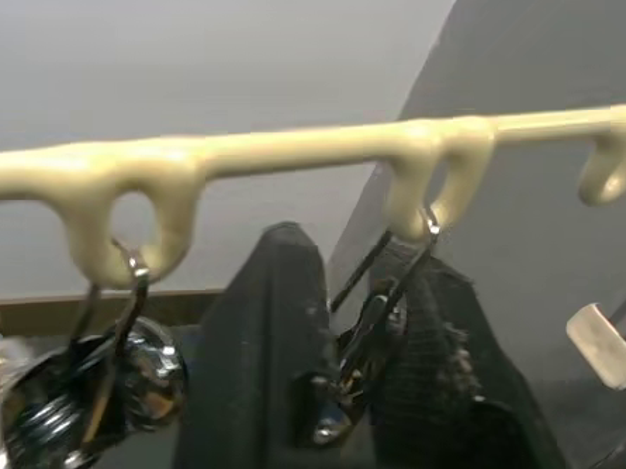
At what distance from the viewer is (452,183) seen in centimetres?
9.3

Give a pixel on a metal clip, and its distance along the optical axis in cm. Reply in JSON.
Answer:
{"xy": [359, 349], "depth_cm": 8.4}

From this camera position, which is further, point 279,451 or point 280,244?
point 280,244

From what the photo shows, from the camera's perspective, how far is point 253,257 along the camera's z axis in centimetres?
8.7

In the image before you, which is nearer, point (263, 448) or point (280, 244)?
point (263, 448)

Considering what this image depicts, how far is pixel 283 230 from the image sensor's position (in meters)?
0.092

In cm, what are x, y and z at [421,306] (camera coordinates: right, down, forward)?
(1.5, 1.0, 7.8)

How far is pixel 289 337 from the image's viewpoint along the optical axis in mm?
69

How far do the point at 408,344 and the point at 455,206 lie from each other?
0.094 ft

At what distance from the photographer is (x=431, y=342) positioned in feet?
0.239

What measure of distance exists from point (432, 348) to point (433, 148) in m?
0.029

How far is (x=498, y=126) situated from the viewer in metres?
0.090

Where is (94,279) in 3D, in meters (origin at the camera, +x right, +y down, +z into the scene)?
(-0.032, 0.007, 0.081)

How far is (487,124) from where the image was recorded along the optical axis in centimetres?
8.9

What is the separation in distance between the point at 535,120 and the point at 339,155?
0.124 ft

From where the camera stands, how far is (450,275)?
0.084m
